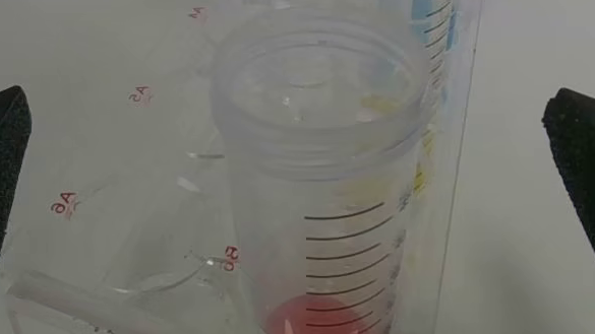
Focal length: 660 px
Q1. At what distance from the camera does the point at <163, 189> appear, in centimeters? No need to be exact.
A1. 23

Q2. Relative to the camera, is the point at <127, 296> farther off than the point at <206, 52>? Return a boolean.
A2. False

Q3. Depth of the point at <540, 78> minus depth of the point at <146, 162>, in centimeters? No need to be exact.
A3. 7

Q4. What's the camera depth reading for the point at <107, 44>, in centimeters? No need to be exact.
A4. 28

